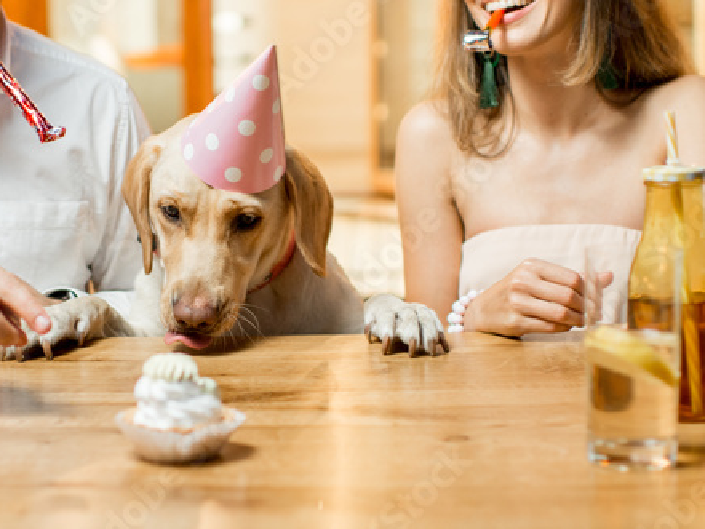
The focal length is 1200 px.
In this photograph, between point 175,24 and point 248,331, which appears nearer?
point 248,331

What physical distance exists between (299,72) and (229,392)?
35.0 feet

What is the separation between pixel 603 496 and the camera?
1040mm

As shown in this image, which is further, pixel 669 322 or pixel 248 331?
pixel 248 331

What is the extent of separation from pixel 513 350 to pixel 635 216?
74 cm

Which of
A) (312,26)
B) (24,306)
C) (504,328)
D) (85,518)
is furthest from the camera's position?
(312,26)

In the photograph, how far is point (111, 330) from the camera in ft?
6.18

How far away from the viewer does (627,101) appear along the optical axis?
232 centimetres

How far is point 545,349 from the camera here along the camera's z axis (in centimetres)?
164

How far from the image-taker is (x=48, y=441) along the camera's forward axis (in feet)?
3.90

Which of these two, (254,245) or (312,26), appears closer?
(254,245)

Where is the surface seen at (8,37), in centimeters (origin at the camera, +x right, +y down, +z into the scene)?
(-66, -44, 228)

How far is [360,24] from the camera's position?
12.1 meters

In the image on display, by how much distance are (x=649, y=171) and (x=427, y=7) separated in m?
7.45

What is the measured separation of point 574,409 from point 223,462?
40 centimetres

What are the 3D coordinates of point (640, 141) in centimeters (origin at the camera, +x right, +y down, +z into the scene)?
(53, -23, 228)

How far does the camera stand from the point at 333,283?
2116 millimetres

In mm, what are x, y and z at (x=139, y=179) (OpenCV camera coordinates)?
(-352, -140, 1970)

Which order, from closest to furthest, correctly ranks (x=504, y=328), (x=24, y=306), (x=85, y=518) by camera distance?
1. (x=85, y=518)
2. (x=24, y=306)
3. (x=504, y=328)

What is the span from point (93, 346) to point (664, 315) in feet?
2.88

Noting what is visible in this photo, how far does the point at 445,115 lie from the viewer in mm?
2380

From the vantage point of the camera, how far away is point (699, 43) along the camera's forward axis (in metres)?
5.70

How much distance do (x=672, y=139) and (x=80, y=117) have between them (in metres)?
1.40
